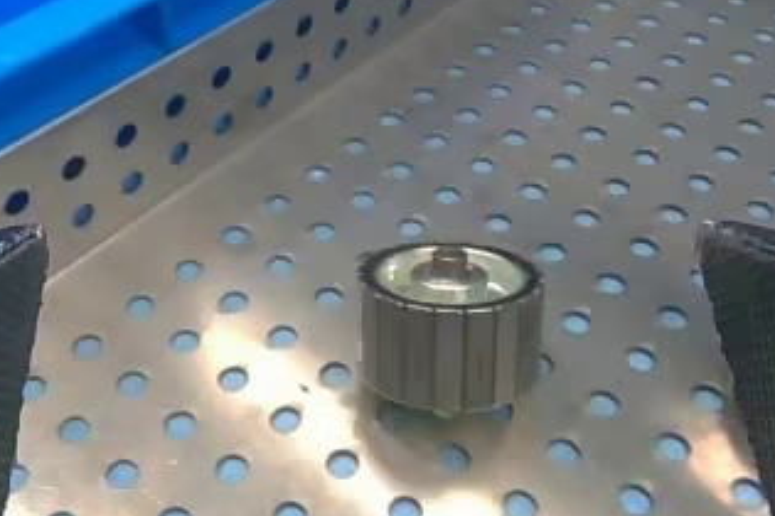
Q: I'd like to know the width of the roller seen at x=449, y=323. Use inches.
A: It's about 1.5 in across.
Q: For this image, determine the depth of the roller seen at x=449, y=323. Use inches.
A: About 7.6 in from the camera.
